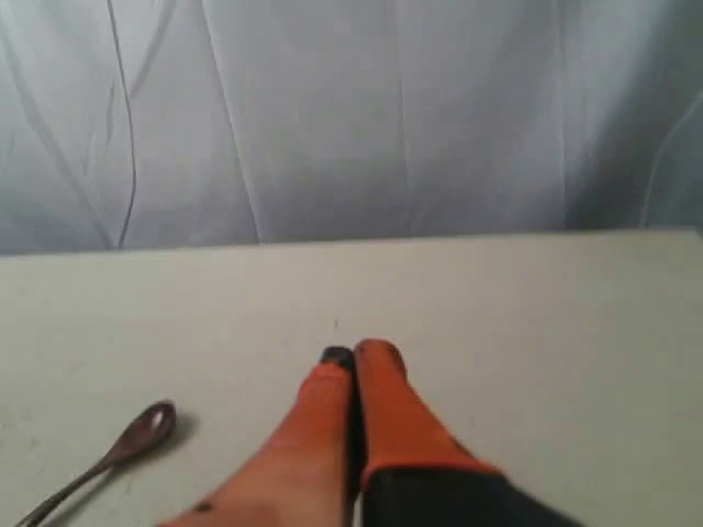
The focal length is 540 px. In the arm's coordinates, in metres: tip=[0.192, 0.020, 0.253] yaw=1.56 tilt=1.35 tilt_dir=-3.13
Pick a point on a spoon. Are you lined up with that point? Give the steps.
Spoon: at (121, 448)
Spot straight below the gripper: below the picture
Gap right in the picture ≈ -0.201 m
Gap up in the picture ≈ 0.200 m
Picture right, in the arm's axes = (cos(yaw), sin(yaw)) = (cos(1.56), sin(1.56)) = (0.011, 1.000)
Picture up, in the arm's axes = (-sin(yaw), cos(yaw)) = (-1.000, 0.011)
Move = gap right × picture right + gap up × picture up = -0.201 × (0.011, 1.000) + 0.200 × (-1.000, 0.011) = (-0.202, -0.199) m
New position = tip + move = (0.192, 0.020) + (-0.202, -0.199) = (-0.010, -0.179) m
Distance to move = √((-0.202)² + (-0.199)²) = 0.284 m
Lined up (within 0.02 m)? 0.284 ≥ 0.02, so no
